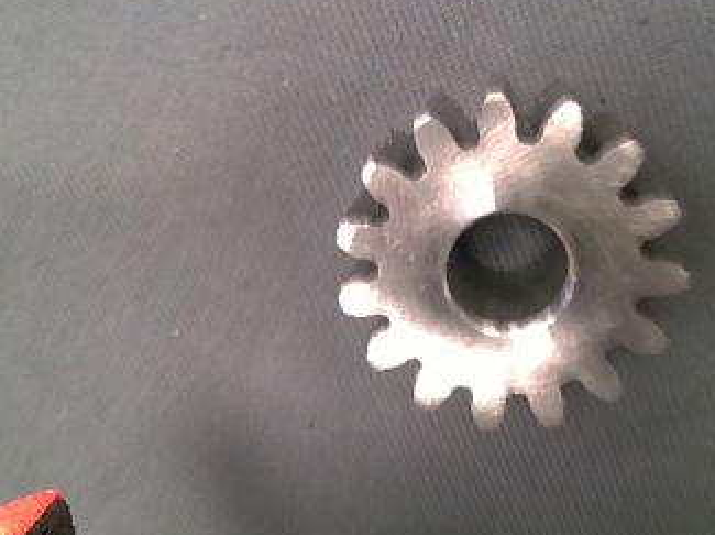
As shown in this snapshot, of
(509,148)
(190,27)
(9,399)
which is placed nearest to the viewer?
(509,148)

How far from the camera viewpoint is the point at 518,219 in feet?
0.373

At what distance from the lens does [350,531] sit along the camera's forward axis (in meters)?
0.144

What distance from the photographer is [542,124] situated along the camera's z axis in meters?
0.101

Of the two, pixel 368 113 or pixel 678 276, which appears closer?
pixel 678 276

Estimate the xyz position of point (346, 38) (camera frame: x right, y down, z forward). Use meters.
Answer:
(-0.001, -0.031, 0.119)

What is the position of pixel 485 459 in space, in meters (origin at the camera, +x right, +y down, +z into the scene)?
(0.021, 0.031, 0.136)

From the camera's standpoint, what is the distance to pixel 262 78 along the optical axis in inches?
4.83

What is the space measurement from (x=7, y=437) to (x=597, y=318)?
102mm

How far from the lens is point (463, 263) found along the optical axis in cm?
11.5

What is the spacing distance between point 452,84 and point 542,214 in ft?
0.092

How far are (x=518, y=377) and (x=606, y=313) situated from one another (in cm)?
1.4

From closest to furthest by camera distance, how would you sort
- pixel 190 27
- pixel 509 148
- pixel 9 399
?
1. pixel 509 148
2. pixel 190 27
3. pixel 9 399

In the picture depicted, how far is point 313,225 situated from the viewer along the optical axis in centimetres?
12.8

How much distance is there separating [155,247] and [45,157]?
0.068 ft

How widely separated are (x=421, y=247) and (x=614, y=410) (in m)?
0.049

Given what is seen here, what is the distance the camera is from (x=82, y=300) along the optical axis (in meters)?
0.137

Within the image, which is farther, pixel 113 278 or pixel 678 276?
pixel 113 278

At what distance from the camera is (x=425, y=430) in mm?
136

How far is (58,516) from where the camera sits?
0.093 m

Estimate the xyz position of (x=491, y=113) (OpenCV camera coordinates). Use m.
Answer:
(0.015, -0.017, 0.098)
